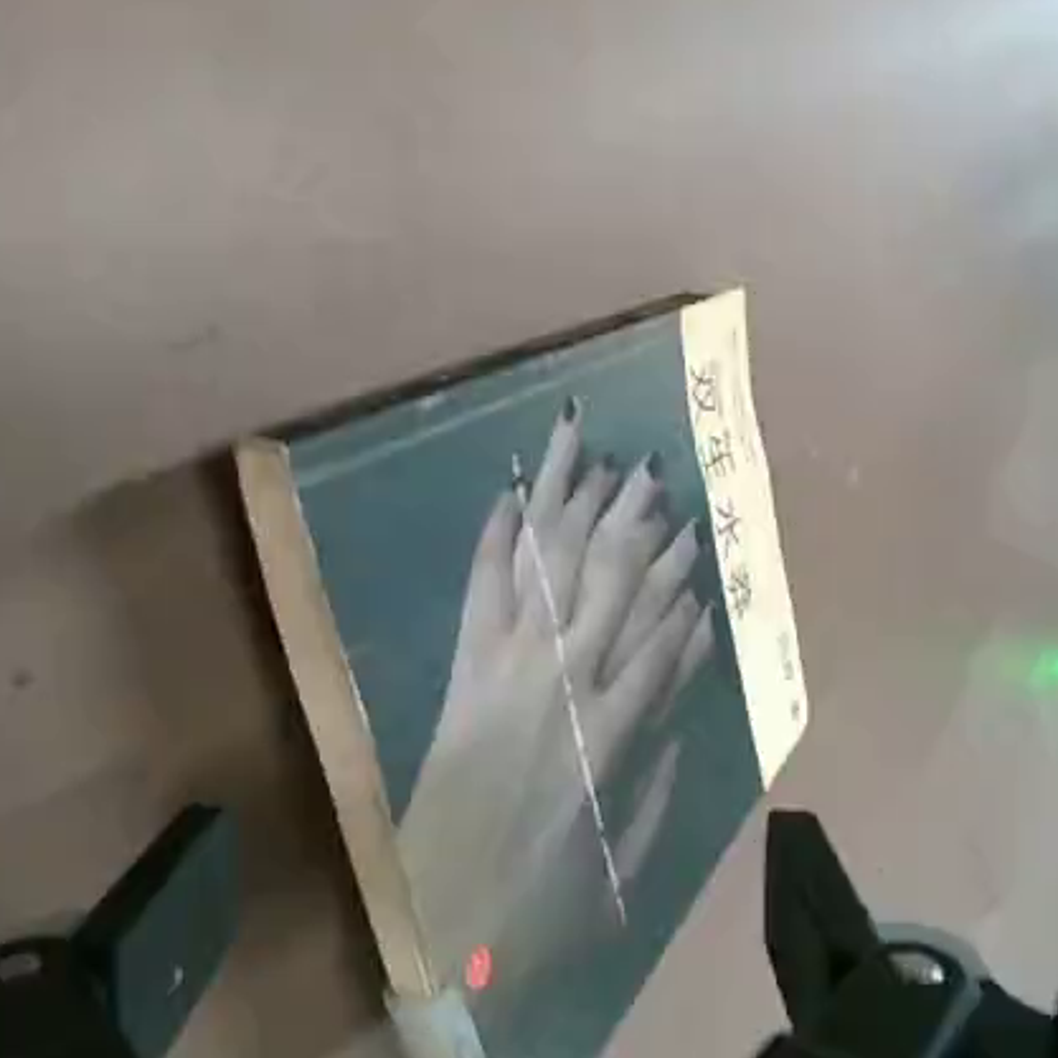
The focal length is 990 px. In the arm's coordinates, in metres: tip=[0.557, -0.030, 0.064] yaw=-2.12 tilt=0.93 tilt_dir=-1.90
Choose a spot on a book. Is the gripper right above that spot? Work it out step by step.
Book: pixel (521, 559)
Where the gripper would land: (349, 794)
Error right in the picture: about 0.050 m
Error up in the picture: about 0.043 m
Picture right, in the arm's axes = (cos(yaw), sin(yaw)) = (cos(-2.12), sin(-2.12)) = (-0.522, -0.853)
Picture up, in the arm's axes = (-sin(yaw), cos(yaw)) = (0.853, -0.522)
Move = error right * picture right + error up * picture up = 0.050 * (-0.522, -0.853) + 0.043 * (0.853, -0.522) = (0.011, -0.065) m
Goal = tip + move = (0.557, -0.030) + (0.011, -0.065) = (0.568, -0.095) m
Distance to move = sqrt(0.011^2 + (-0.065)^2) = 0.066 m
Lined up (within 0.02 m)? 0.066 >= 0.02, so no
